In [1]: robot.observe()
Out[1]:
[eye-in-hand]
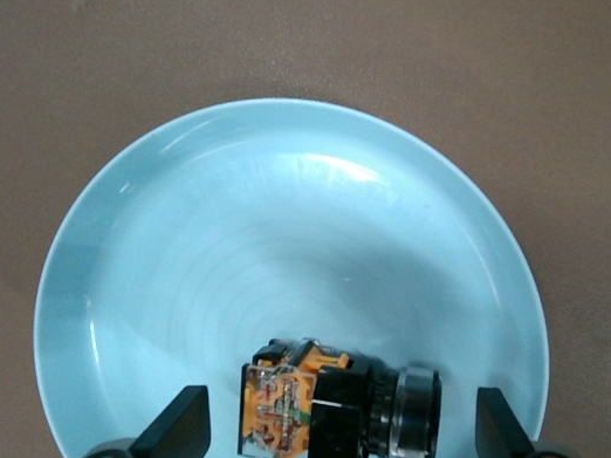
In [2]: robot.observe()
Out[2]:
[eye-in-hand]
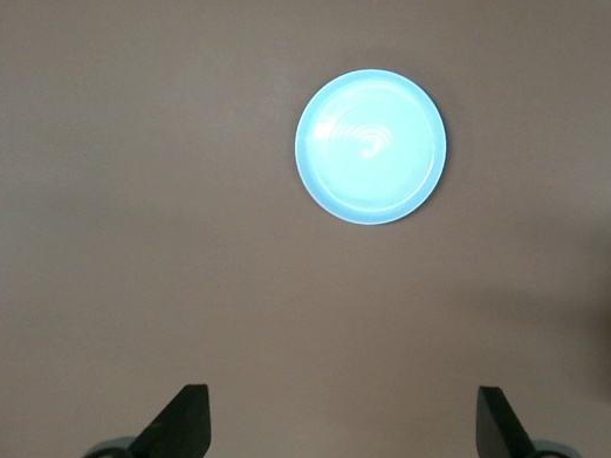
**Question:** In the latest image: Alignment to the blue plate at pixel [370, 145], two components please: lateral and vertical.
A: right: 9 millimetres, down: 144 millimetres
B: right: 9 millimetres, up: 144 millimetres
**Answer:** B: right: 9 millimetres, up: 144 millimetres

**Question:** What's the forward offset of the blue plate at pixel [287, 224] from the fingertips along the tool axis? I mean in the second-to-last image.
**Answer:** 9 millimetres

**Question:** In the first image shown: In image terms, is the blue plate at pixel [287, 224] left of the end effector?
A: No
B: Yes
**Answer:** B: Yes

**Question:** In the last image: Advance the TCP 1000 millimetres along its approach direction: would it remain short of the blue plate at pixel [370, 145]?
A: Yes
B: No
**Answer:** B: No

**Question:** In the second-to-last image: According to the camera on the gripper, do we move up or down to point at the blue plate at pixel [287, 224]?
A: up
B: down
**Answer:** A: up

